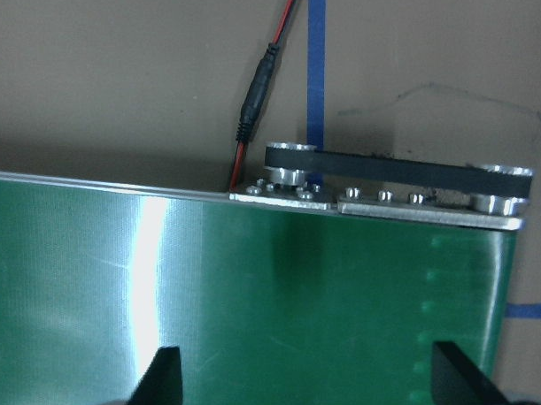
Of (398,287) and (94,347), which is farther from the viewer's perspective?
(94,347)

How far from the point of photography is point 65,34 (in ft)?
0.854

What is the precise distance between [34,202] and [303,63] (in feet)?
0.543

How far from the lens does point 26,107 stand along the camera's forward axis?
27.0cm

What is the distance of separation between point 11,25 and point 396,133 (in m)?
0.255

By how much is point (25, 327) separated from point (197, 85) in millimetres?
166

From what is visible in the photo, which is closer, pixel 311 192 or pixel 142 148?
pixel 311 192

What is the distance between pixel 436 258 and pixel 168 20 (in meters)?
0.206

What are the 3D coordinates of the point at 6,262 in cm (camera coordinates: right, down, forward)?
(-13.6, 3.1, 21.3)

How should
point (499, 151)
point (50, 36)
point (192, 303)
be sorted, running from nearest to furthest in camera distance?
point (192, 303)
point (499, 151)
point (50, 36)

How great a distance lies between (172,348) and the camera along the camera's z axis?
141 millimetres

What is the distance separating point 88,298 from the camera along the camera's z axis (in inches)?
8.24

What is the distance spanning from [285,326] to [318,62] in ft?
0.500

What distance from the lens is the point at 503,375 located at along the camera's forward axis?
0.257 meters

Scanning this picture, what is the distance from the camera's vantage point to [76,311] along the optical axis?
0.693ft

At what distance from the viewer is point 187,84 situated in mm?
255

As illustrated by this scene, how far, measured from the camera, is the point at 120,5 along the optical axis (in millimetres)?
253

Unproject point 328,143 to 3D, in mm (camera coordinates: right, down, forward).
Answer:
(35, -36, 250)

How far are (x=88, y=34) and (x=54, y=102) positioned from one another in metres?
0.049

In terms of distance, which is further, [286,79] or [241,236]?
[286,79]

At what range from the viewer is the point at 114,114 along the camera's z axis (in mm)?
264

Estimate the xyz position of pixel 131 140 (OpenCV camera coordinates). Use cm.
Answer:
(-9.0, -4.0, 26.5)

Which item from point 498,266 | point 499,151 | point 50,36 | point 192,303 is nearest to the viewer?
point 498,266
